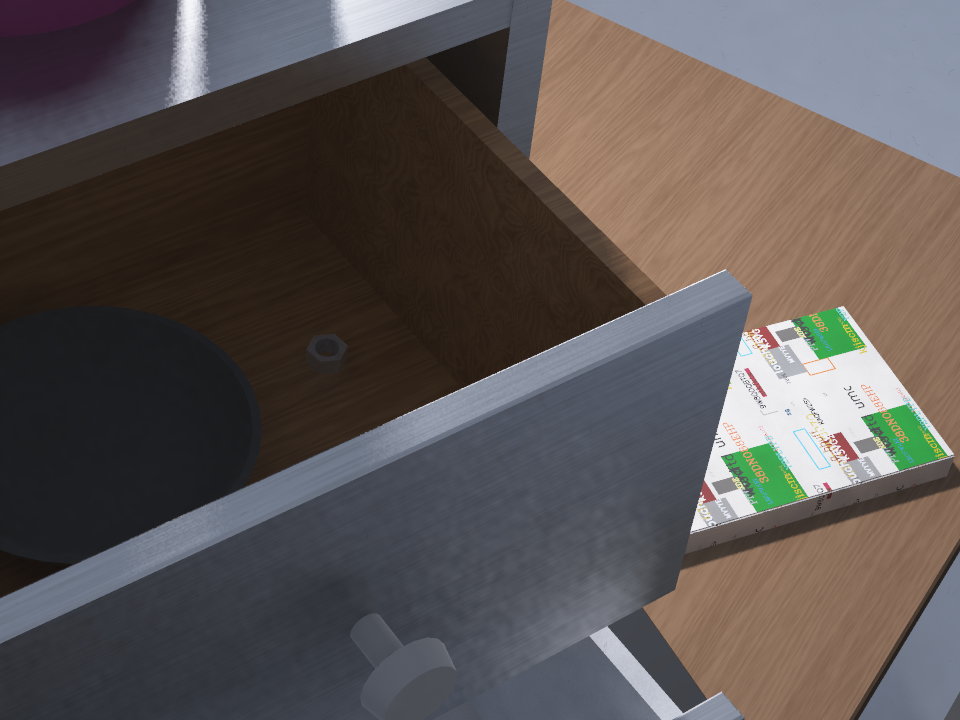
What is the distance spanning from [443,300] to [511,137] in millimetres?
66

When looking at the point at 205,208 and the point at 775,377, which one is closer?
the point at 205,208

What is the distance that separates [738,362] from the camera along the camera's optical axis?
1432 millimetres

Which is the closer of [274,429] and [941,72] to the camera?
[274,429]

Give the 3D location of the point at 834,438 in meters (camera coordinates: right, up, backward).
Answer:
(0.234, -0.052, -1.392)

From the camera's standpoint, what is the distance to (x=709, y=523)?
1332 mm

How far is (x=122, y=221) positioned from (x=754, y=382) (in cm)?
74.6

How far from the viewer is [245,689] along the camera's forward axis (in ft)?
1.877

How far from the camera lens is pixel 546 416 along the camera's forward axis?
573mm

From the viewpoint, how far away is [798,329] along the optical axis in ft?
4.790

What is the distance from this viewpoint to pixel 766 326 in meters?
1.459

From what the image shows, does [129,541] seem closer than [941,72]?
Yes

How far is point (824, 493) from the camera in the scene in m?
1.360

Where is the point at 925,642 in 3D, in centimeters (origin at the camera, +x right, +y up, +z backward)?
(47.7, -30.2, -226.1)

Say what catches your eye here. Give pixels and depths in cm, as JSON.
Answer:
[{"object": "bowl", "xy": [114, 429], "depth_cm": 71.4}]

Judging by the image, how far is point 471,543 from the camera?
0.594 metres

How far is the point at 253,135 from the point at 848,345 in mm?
776

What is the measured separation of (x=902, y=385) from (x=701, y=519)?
0.195 metres
